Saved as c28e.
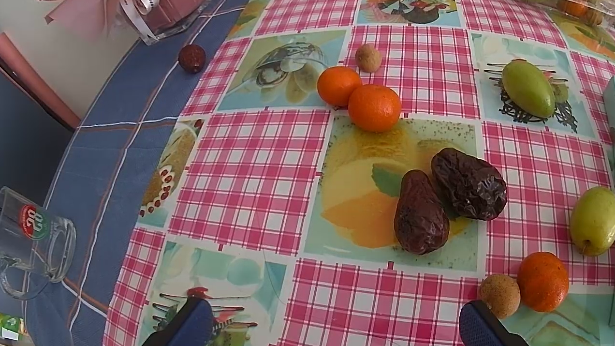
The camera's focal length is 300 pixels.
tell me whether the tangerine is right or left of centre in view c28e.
Right.

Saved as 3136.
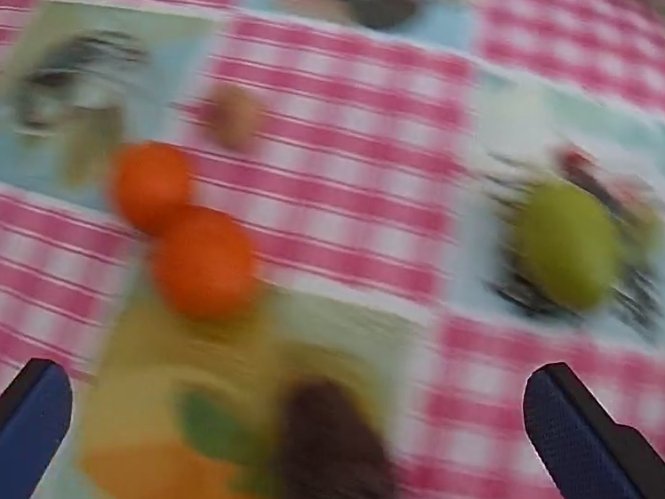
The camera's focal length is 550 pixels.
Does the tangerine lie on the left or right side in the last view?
Left.

